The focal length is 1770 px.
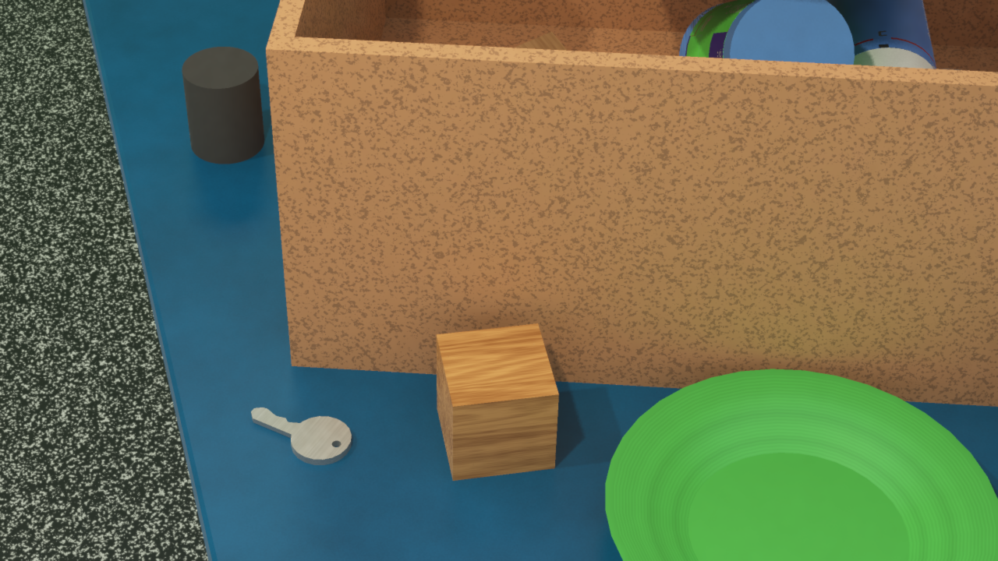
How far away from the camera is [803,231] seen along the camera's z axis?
73.2 centimetres

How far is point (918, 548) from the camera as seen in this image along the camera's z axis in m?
0.72

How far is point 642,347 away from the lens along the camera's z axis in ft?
2.56

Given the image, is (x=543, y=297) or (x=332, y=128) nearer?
(x=332, y=128)

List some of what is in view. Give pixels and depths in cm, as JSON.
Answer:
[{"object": "block", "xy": [497, 401], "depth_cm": 72.3}, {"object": "cylinder", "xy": [224, 104], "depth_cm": 89.1}]

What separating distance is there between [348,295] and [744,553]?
0.20 m

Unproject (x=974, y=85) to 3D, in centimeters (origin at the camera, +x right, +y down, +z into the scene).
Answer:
(18.3, -7.5, 68.0)

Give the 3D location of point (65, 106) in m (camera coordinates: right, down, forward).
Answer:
(-0.532, -0.214, 2.172)

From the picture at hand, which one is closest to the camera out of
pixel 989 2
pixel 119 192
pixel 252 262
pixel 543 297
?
pixel 543 297

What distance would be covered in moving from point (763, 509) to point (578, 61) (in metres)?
0.20

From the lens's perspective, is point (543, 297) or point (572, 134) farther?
point (543, 297)

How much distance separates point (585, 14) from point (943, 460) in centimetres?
37.7

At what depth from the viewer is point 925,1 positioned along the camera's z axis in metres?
0.99

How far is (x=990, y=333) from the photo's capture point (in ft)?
2.50

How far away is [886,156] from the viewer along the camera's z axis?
70.4 centimetres

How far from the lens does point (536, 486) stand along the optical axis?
748 mm

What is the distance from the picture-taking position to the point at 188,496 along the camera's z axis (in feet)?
5.54

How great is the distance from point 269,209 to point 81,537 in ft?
2.80
